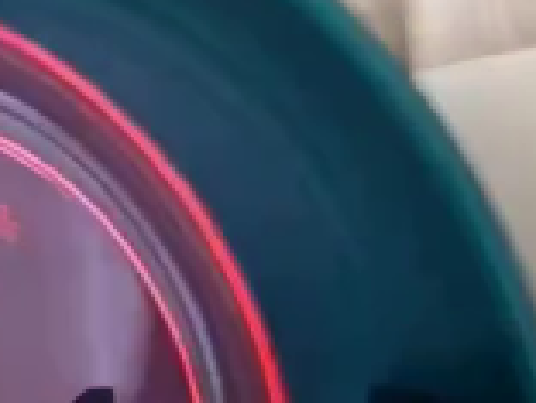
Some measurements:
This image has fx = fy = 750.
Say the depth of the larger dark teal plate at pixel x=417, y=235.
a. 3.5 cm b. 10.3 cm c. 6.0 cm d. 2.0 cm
b. 10.3 cm
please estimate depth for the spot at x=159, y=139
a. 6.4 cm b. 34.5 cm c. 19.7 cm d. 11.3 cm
d. 11.3 cm
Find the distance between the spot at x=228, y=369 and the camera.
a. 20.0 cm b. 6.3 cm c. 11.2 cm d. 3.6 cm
c. 11.2 cm
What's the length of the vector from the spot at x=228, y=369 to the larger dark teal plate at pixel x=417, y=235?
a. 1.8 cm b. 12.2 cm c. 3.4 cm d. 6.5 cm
c. 3.4 cm
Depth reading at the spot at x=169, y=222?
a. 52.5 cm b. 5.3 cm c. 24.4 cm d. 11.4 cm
d. 11.4 cm
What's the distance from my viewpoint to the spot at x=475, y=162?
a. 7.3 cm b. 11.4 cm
b. 11.4 cm
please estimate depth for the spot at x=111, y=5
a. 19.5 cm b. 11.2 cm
b. 11.2 cm
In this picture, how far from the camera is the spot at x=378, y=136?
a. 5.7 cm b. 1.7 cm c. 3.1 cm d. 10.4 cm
d. 10.4 cm
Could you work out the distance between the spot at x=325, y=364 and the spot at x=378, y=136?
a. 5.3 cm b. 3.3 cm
b. 3.3 cm
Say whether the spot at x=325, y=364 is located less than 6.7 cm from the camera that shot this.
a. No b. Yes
a. No
